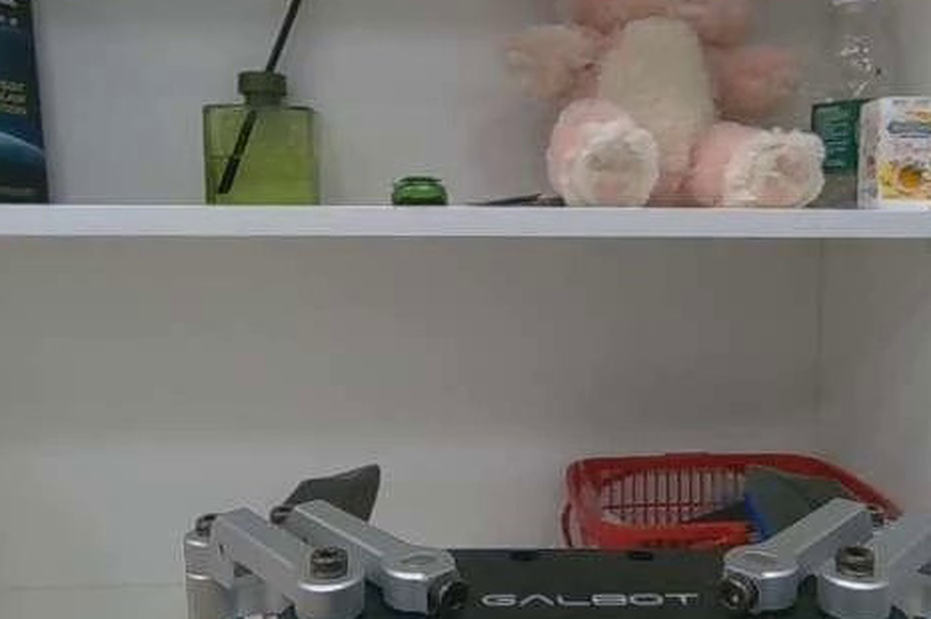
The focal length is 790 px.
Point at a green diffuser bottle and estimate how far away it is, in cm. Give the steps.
Pixel: (262, 148)
Edges: (204, 138), (314, 138)
Size in pixels = 314 - 204 = 110 px
Real size ≈ 9.2 cm
Distance = focal length * real size / size in pixels = 790 * 9.2 / 110 = 66.1 cm
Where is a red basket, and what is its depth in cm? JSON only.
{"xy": [630, 500], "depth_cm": 74.9}
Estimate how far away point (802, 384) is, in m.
0.765
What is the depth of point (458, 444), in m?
0.741
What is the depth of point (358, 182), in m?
0.711
